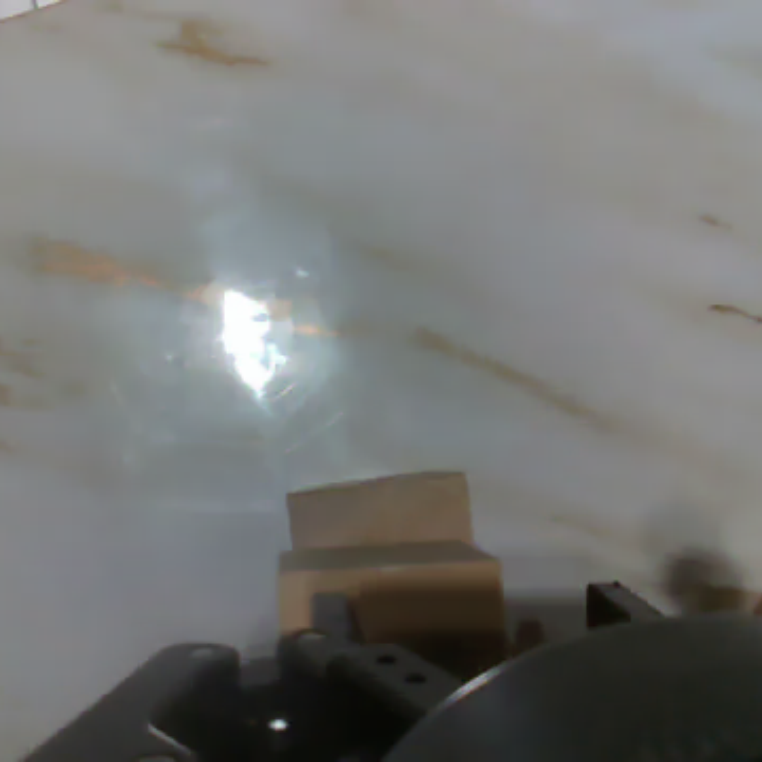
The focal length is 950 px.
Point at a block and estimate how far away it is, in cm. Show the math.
Position in the image: (411, 506)
Edge pixels: (291, 514), (468, 505)
Size in the image = √((468 − 291)² + (514 − 505)²) = 177 px
True size ≈ 5.6 cm
Distance = focal length × true size ÷ size in the image = 950 × 5.6 ÷ 177 = 30.1 cm
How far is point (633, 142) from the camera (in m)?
0.373
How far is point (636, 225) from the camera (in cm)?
37.1
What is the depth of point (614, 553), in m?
0.363
